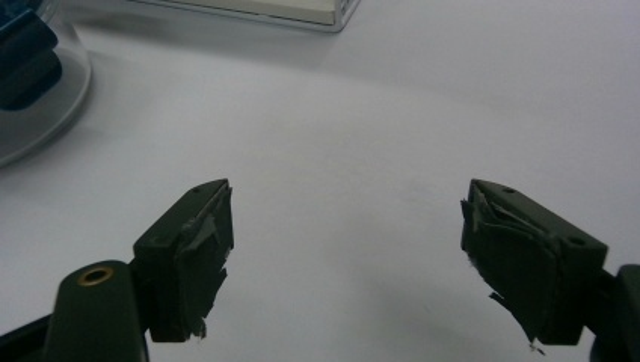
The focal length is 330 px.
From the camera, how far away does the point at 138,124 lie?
202 mm

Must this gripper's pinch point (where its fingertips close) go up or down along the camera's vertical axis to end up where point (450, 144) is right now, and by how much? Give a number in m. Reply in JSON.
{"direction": "up", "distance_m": 0.026}

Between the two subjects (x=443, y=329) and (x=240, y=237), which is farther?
(x=240, y=237)

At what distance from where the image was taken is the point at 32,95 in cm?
20.3

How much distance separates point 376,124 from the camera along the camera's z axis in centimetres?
18.8

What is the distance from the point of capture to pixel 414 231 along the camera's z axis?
5.98 inches

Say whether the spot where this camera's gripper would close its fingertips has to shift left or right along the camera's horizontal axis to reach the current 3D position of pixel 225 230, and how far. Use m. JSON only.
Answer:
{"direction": "left", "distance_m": 0.035}

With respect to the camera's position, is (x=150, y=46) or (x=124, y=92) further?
(x=150, y=46)

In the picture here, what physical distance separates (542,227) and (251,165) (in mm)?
140

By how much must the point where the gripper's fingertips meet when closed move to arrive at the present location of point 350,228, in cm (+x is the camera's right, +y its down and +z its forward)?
(0.6, 1.6, 4.3)

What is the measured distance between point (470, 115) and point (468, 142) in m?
0.020

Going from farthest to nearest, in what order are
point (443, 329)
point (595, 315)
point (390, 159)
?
1. point (390, 159)
2. point (443, 329)
3. point (595, 315)

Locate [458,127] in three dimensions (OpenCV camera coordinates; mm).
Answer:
(77, -30, 182)

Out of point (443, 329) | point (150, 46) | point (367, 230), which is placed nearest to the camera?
point (443, 329)

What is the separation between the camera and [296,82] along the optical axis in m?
0.211

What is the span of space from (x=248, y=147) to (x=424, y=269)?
0.112 metres

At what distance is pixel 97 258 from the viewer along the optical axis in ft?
0.513

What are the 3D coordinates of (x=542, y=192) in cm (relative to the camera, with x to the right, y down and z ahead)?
(10.8, 0.6, 15.8)

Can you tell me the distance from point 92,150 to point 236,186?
0.313 ft

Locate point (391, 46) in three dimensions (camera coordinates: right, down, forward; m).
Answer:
(0.049, -0.092, 0.223)

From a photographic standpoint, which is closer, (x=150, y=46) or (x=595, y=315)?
(x=595, y=315)

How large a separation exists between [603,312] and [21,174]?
0.259 metres

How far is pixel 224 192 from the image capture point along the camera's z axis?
92 millimetres

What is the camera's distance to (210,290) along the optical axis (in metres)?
0.079

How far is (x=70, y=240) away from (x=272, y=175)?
0.346ft

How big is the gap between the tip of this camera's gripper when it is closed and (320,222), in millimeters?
48

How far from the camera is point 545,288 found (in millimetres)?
67
